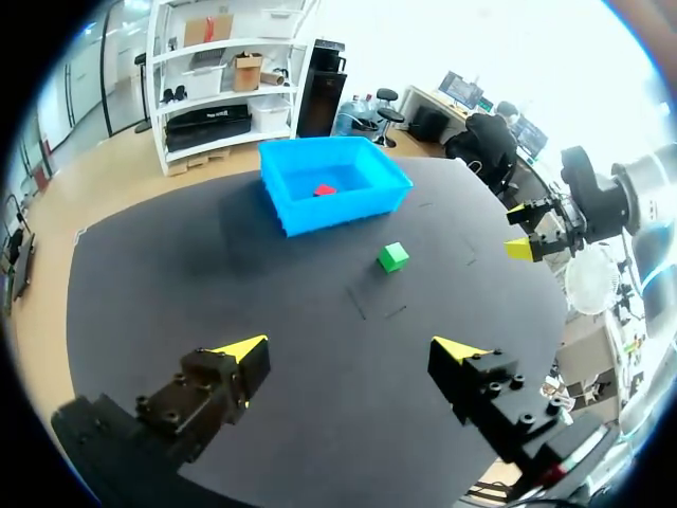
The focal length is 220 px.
The spot at (343,287) or the spot at (297,388): which one is nearer the camera?
The spot at (297,388)
Which is closer to the camera if you compare the spot at (218,119) and the spot at (290,119)?
The spot at (218,119)
Judge whether the spot at (412,142) lies more than 6m away from the camera.
Nope
